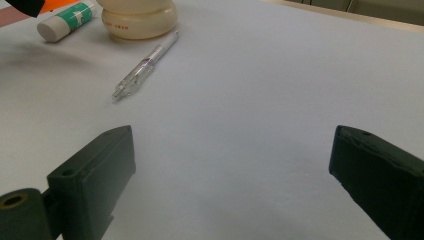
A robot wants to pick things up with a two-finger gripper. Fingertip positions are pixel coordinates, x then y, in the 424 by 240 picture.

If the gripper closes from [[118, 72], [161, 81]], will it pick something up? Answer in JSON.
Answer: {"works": true}

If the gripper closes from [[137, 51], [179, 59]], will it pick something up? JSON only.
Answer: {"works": true}

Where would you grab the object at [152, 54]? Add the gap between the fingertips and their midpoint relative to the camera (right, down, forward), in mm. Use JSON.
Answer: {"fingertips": [[139, 58], [166, 63]], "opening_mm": 33, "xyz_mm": [-66, -66, 244]}

